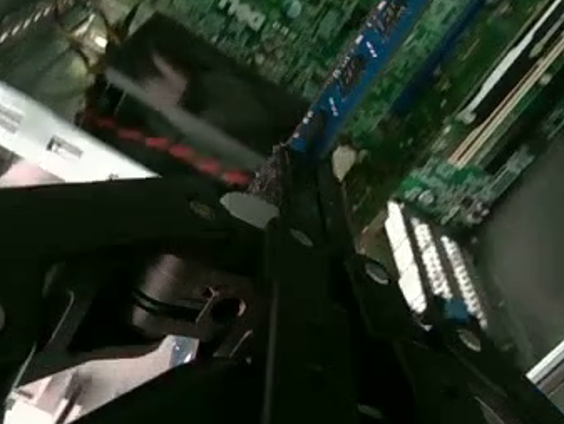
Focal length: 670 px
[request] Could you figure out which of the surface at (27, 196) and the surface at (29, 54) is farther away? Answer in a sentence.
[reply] It's the surface at (29, 54).
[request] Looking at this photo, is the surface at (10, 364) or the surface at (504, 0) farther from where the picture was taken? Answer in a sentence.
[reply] I think the surface at (504, 0).
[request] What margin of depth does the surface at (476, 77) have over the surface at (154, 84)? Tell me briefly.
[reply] Close to 6.0 cm.
